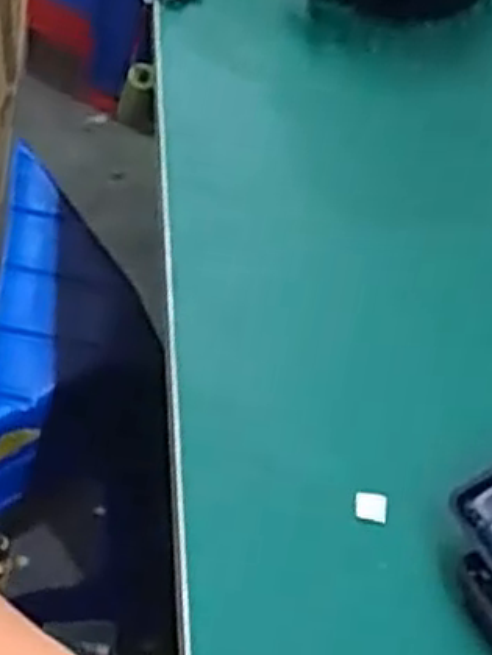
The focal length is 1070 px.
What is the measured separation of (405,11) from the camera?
53.8 cm

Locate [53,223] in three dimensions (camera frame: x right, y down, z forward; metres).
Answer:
(-0.131, -0.070, 0.725)

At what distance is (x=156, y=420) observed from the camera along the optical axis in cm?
71.5

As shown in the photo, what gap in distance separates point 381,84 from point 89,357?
292 millimetres

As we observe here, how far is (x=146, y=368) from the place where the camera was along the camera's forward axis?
0.693m

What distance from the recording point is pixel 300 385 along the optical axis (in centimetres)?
51.0

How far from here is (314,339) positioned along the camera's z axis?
1.642 feet

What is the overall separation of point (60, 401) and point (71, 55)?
864 mm

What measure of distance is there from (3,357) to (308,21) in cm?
28.1

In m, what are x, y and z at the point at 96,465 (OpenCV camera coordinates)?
(-0.105, 0.097, 0.743)

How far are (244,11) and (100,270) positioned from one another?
22.5cm

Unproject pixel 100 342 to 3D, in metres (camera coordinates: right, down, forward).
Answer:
(-0.094, 0.010, 0.689)

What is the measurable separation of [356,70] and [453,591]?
0.238 metres

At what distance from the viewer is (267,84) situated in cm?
49.3

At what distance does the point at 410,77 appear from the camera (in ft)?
1.608

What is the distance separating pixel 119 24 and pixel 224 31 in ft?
2.928

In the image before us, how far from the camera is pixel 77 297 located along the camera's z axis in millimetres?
681

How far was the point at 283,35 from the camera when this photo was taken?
50.7cm
